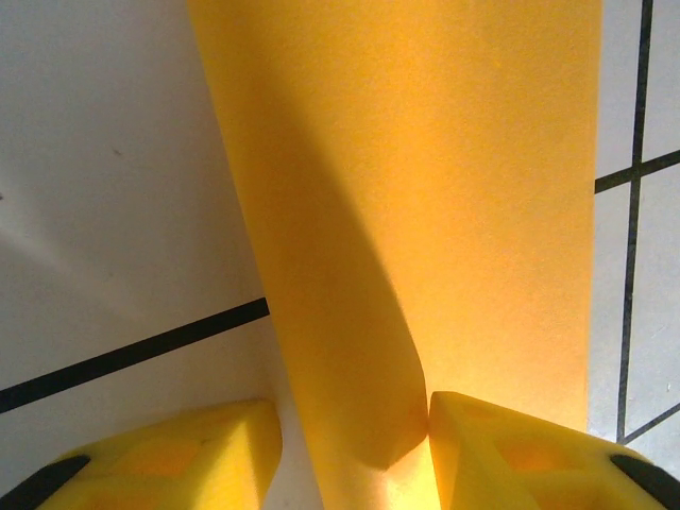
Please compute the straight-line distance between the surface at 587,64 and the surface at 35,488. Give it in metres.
Estimated: 0.131 metres.
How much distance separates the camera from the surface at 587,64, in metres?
0.097 metres from the camera.
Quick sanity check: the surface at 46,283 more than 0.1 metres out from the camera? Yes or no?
No.
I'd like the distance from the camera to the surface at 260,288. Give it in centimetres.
Roughly 8.1 centimetres.
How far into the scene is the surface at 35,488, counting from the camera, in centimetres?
It's roughly 5.7 centimetres from the lens.
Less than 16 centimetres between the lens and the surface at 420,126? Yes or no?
Yes.
